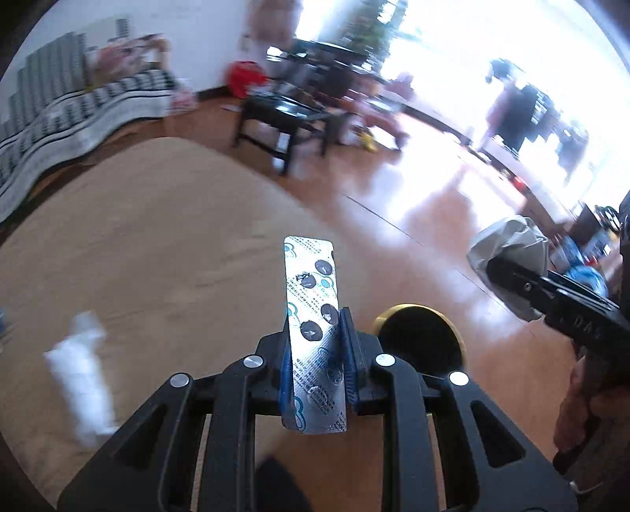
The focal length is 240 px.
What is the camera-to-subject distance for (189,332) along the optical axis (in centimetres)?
19.0

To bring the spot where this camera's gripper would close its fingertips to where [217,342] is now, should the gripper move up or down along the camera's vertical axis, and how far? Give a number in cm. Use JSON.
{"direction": "down", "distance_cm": 4.2}

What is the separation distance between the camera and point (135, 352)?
0.531 ft

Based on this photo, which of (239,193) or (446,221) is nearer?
(239,193)

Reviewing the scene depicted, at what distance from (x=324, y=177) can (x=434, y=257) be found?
2.128ft

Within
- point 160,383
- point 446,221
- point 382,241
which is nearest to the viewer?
point 160,383

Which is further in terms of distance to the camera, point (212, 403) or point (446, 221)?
point (446, 221)

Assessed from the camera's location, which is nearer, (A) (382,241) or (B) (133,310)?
(B) (133,310)

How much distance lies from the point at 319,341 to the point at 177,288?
0.176m

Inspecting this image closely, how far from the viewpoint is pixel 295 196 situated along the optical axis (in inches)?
40.19

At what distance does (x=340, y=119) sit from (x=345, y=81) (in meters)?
0.250

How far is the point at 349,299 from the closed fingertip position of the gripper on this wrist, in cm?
12.1

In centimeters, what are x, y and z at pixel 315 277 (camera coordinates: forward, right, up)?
(12.7, -0.1, -1.1)

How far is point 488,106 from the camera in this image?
5.004ft

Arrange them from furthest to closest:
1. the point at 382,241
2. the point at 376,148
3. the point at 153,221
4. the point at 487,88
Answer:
the point at 487,88, the point at 376,148, the point at 382,241, the point at 153,221

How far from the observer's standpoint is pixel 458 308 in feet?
2.766

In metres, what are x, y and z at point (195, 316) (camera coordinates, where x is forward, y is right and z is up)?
(0.200, -0.111, -0.056)

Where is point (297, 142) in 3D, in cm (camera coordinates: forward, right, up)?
(99.8, -8.2, 50.5)

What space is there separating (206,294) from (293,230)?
0.421ft

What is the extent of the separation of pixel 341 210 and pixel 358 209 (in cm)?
8.5

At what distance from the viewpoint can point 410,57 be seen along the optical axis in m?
2.003

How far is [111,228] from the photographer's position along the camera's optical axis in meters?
0.230

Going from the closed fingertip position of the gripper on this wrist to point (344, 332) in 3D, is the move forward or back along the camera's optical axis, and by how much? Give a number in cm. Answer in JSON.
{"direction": "back", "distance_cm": 3.1}

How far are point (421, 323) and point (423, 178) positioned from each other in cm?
124.7

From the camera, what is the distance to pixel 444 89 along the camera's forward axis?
2123 mm

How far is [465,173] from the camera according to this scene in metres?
1.788

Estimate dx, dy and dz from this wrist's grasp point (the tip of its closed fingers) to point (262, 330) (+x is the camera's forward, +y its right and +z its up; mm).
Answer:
(78, -48, -32)
